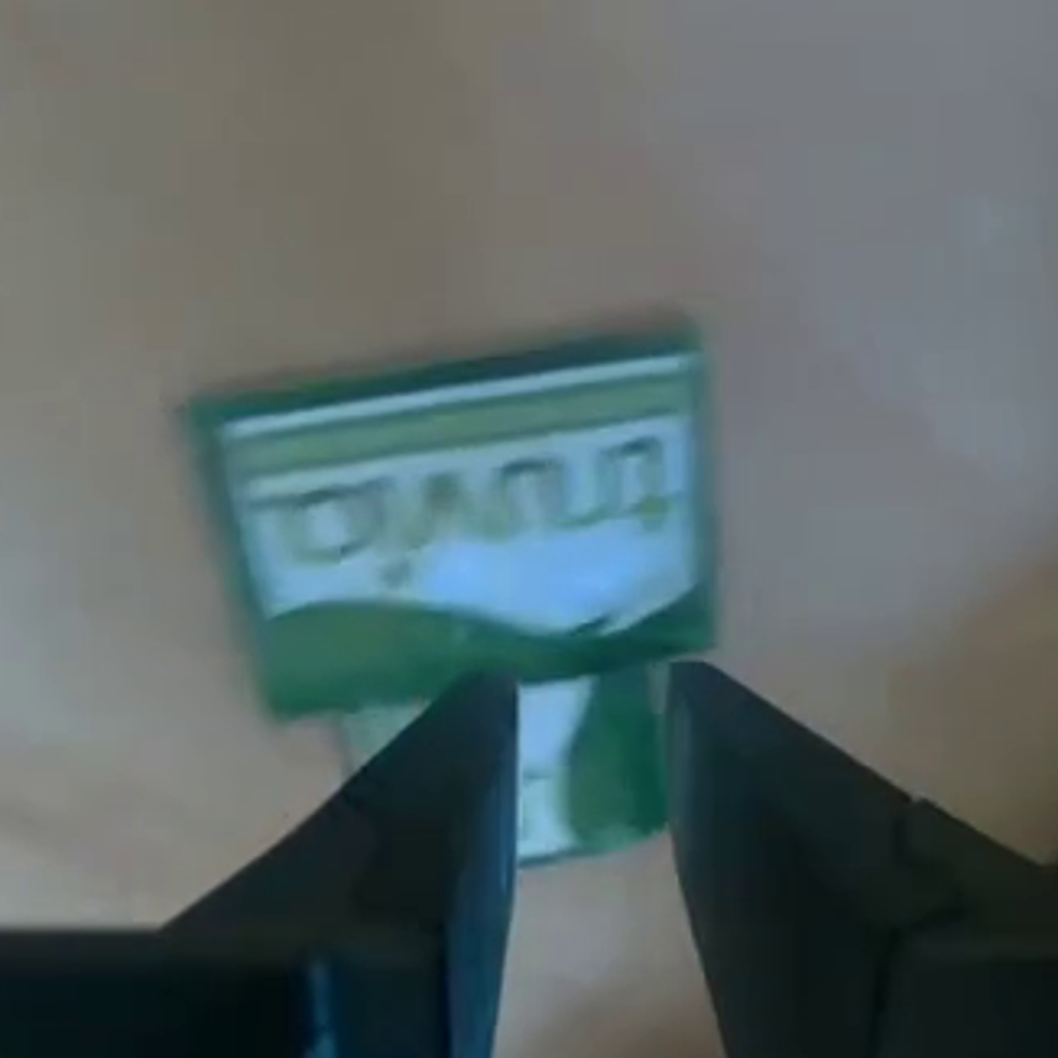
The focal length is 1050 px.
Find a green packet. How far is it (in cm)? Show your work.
Pixel: (465, 504)
Endpoints: (226, 564), (710, 486)
Size in the image = sqrt((710 - 226)^2 + (564 - 486)^2) = 490 px
Physical size ≈ 5.0 cm
Depth = focal length * physical size / size in the image = 1050 * 5.0 / 490 = 10.7 cm
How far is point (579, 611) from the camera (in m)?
0.113
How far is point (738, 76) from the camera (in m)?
0.085
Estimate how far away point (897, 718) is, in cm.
12.5
